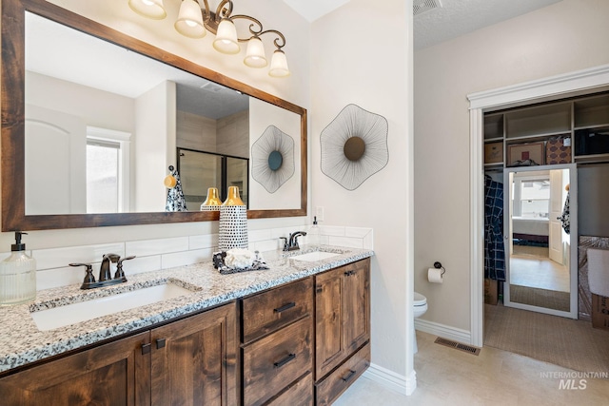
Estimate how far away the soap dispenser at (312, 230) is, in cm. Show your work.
Endpoints: (314, 215), (314, 245)
Actual span ≈ 25.6 cm
Span in pixels = 245 - 215 = 30 px
Focal length ≈ 270 px
Distance = focal length · actual span / span in pixels = 270 · 25.6 / 30 = 230.4 cm
